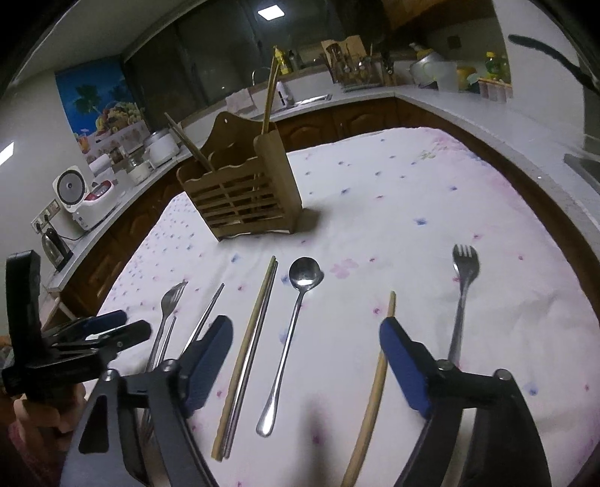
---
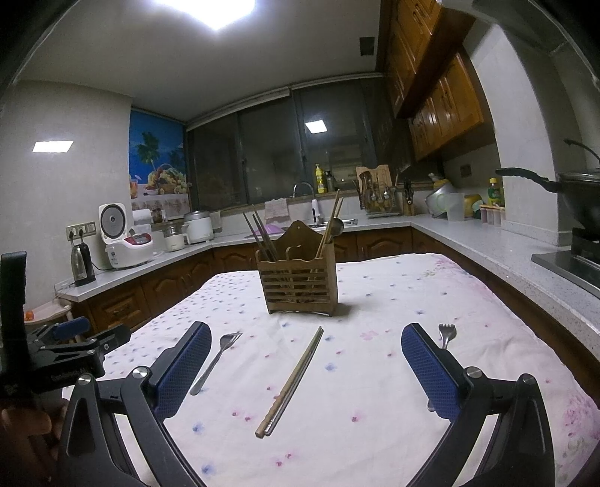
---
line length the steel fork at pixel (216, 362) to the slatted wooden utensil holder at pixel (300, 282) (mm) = 218
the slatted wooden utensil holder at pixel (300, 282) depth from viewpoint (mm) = 449
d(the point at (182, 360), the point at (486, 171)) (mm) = 1652
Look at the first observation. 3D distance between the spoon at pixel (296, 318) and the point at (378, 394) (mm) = 105
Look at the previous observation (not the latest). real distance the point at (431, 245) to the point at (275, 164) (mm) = 210
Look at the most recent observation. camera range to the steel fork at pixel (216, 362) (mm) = 321
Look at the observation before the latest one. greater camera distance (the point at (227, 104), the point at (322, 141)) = point at (227, 104)
